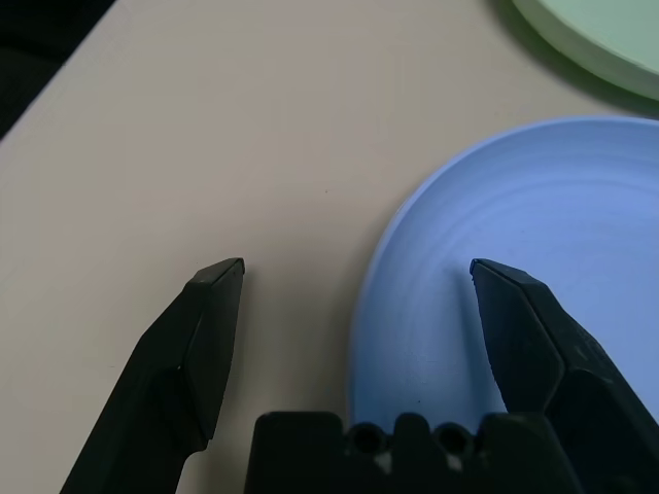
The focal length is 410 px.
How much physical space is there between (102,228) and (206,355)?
0.092m

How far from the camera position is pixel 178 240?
0.500 feet

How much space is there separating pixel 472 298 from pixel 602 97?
12.6 centimetres

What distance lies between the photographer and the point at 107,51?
0.633 ft

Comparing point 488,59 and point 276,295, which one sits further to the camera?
point 488,59

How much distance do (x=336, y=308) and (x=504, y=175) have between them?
0.269ft

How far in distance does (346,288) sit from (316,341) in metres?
0.022

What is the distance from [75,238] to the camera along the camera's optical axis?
0.151 m

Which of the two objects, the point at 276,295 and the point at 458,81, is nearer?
the point at 276,295

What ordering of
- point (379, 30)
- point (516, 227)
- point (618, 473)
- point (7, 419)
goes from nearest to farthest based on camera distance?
point (618, 473) < point (7, 419) < point (516, 227) < point (379, 30)

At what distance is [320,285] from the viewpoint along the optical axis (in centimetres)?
14.7

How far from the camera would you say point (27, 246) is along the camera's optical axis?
0.489 ft

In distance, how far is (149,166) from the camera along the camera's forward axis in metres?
0.166

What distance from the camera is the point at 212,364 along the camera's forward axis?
0.309 ft

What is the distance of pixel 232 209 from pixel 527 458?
0.130 metres

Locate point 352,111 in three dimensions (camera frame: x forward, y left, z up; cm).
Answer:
(18.2, -0.9, 6.0)

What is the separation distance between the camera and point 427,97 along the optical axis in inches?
7.38

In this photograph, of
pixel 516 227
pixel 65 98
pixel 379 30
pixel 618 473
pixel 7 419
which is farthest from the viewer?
pixel 379 30

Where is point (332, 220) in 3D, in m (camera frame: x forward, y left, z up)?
(0.158, 0.000, 0.010)

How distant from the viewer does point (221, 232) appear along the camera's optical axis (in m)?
0.155

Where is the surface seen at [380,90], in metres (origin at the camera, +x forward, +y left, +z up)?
(0.188, -0.023, 0.072)

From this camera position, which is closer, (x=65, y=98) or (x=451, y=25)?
(x=65, y=98)
